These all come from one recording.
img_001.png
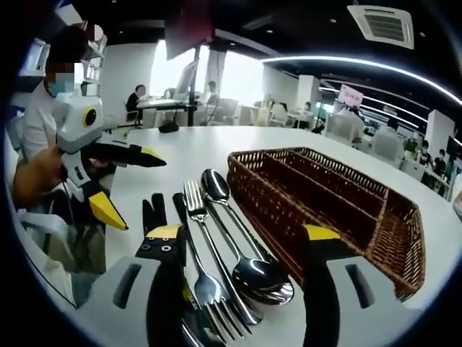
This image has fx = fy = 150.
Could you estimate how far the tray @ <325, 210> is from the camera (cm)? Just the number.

19.6

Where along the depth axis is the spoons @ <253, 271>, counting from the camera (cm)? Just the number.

11.0

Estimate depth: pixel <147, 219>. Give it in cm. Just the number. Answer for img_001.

16.0

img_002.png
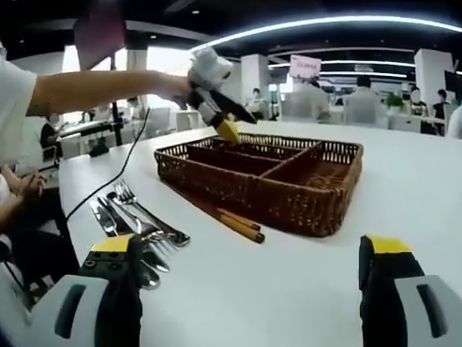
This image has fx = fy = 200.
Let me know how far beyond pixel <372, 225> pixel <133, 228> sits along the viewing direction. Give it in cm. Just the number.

3.4

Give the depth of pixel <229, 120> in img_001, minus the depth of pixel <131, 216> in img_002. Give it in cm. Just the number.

264.4

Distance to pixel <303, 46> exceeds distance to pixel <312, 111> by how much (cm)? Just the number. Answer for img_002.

173.1

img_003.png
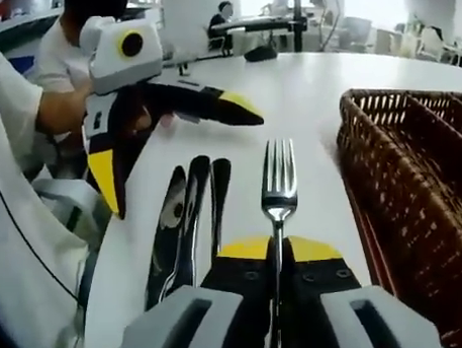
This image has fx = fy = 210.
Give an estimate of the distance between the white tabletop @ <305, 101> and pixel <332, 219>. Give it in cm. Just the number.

20.1

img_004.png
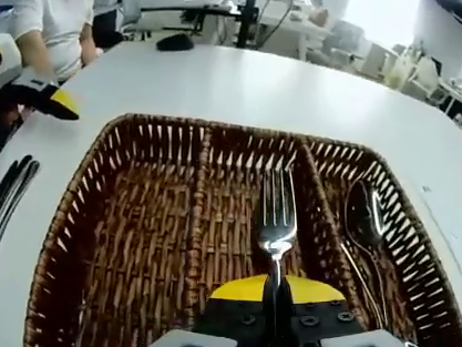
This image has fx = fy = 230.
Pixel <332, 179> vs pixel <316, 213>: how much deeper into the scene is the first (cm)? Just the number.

6.4

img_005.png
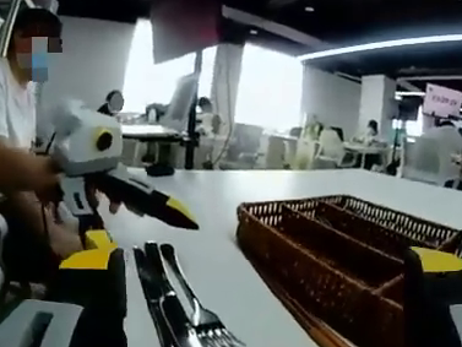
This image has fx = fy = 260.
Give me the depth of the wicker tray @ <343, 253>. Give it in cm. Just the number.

29.6

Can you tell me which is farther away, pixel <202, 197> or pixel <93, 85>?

pixel <93, 85>

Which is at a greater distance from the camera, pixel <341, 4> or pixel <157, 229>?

pixel <341, 4>

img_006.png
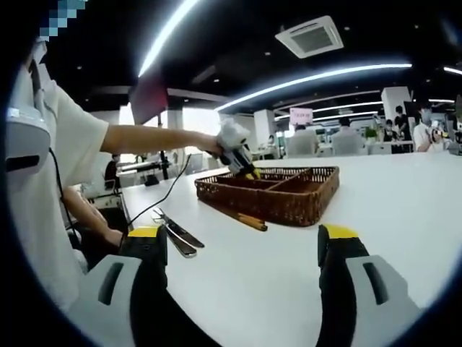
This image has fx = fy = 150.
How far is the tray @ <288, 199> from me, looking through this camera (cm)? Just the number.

22.0

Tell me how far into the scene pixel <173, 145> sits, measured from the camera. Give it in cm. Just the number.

39.4

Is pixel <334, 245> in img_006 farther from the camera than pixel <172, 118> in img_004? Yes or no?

No.

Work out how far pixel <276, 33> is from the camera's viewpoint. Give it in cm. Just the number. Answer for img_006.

166.1

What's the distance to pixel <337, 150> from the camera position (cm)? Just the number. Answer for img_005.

330.1

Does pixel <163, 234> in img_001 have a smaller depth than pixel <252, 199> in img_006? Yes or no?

Yes.

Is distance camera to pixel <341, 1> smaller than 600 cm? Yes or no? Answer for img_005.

Yes.

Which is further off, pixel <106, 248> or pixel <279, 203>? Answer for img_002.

pixel <279, 203>

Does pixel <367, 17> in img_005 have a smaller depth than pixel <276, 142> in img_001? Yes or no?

No.

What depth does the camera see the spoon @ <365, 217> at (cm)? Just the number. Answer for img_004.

16.8

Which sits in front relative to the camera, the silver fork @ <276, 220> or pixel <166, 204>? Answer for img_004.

silver fork @ <276, 220>

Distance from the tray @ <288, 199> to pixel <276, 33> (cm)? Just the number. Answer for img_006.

249.5

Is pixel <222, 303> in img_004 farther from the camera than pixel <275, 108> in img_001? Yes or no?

No.

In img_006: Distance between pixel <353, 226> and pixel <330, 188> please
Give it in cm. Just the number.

11.0

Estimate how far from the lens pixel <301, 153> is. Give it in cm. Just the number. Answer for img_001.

38.0

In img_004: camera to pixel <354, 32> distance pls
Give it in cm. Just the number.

217.3

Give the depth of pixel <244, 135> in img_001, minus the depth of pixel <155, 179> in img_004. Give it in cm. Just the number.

45.7

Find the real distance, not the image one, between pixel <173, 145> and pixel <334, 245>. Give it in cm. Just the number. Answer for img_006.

41.6

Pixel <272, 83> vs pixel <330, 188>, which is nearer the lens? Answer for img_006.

pixel <330, 188>

